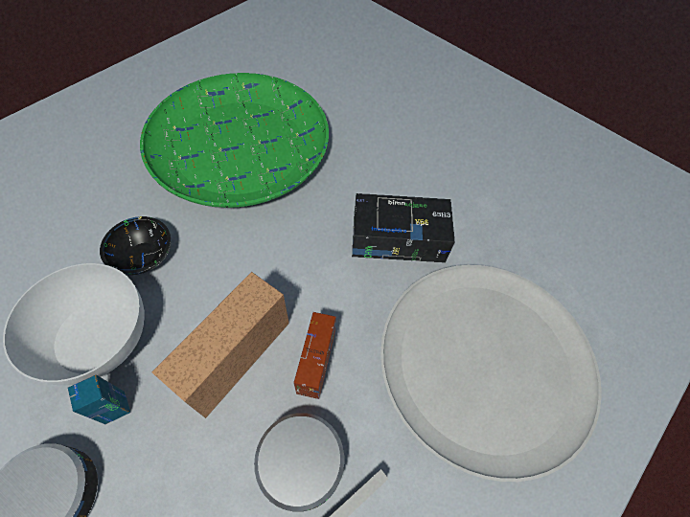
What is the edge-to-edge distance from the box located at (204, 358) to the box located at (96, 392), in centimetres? around 5 centimeters
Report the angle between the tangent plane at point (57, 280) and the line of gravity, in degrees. around 8°
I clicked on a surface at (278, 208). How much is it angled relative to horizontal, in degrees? around 0°
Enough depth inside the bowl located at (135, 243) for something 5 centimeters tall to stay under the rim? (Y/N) N
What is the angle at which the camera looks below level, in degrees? around 59°
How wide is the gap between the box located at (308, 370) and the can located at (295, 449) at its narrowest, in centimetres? around 2 centimeters
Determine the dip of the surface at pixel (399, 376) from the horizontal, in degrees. around 20°
